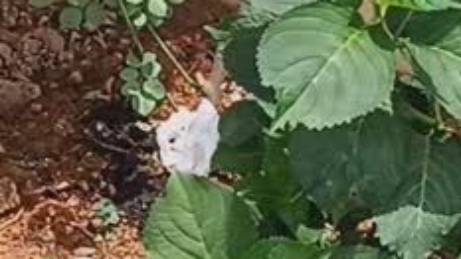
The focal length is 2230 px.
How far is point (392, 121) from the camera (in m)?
1.98
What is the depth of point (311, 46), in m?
1.91
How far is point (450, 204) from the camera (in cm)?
197.7
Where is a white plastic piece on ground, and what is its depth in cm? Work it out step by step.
Location: (188, 139)
Endpoints: (175, 171), (206, 99)
Span in pixels = √((206 - 175)² + (171 - 99)²) = 78 px
True span ≈ 7.5 cm
Depth = focal length × true span / span in pixels = 2230 × 7.5 / 78 = 214.4 cm
